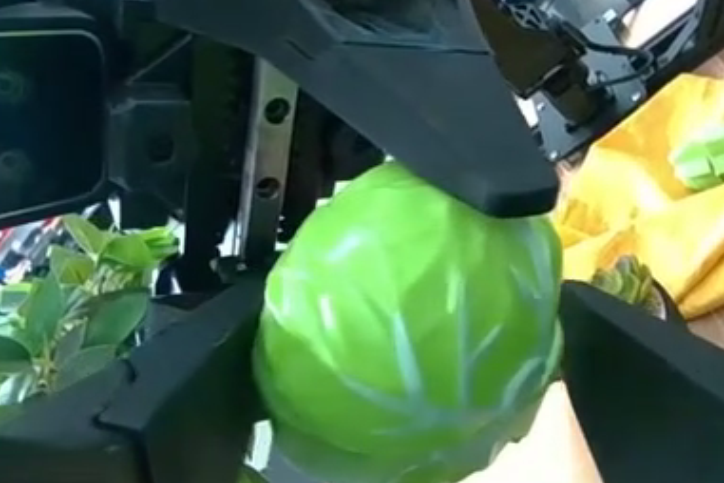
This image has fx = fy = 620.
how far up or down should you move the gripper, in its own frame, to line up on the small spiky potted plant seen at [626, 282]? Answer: Down 15.2 cm
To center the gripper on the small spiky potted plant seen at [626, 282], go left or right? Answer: Right
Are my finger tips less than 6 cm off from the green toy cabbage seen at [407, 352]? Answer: Yes
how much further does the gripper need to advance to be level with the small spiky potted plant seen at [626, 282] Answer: About 30.9 cm
